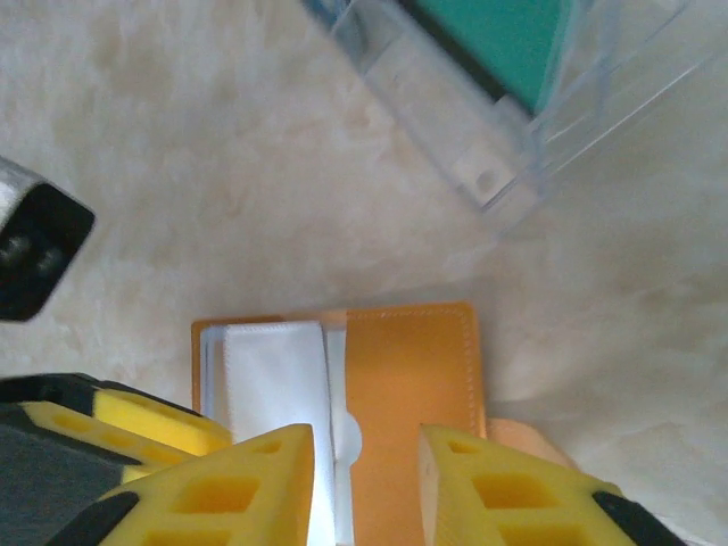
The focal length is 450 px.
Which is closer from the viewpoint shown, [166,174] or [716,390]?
[716,390]

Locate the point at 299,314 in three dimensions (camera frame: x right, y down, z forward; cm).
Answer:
(-3.0, 1.7, 21.1)

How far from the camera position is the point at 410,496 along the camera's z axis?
6.64 inches

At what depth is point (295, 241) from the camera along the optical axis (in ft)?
0.71

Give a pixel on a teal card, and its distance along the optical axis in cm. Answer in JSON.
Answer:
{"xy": [501, 40], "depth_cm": 11.4}

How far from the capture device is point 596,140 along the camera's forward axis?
0.15 metres

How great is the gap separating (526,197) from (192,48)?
0.23 m

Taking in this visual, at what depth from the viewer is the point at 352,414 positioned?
18.3 centimetres

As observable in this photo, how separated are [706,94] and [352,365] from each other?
15.1 cm

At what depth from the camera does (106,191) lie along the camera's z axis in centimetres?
31.6

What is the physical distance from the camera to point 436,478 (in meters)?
0.07

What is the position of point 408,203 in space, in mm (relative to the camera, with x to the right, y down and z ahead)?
(18, -31, 185)

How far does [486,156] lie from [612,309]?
70 millimetres

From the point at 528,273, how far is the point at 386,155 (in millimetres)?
79

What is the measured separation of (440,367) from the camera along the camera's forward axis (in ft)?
0.53

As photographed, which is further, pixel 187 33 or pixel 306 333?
pixel 187 33

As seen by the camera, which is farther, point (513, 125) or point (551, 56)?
point (513, 125)

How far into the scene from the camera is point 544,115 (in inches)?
4.58
